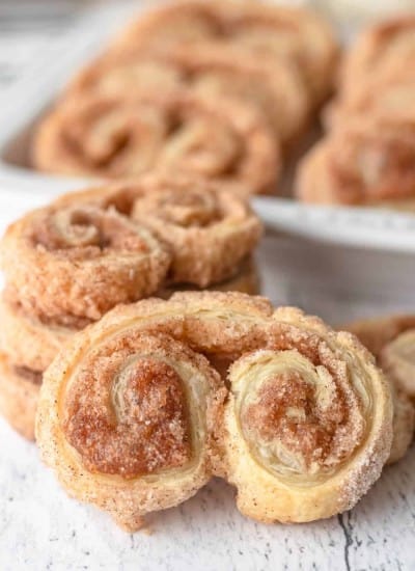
**Question:** How far apart are the spot at (368, 454) and the spiral swirl of pastry near (258, 407) in real space, point to point?
**Answer:** Approximately 2.5 centimeters.

**Question:** So how far away from us is the spiral swirl of pastry near (258, 407) in this picture?
**Answer:** Approximately 28.6 centimeters.

**Question:** How far off is the spot at (331, 428) from whoever took this picture?
**Answer:** Approximately 28.4 centimeters.

**Question:** Estimate depth: the spot at (368, 454).
**Answer:** Approximately 28.5 centimeters.

**Question:** Please tell me the depth of the spot at (218, 455) as seen from the camera.
**Answer:** Approximately 28.8 centimeters.

**Question:** distance camera the spot at (201, 364)
**Answer:** Approximately 29.5 centimeters.

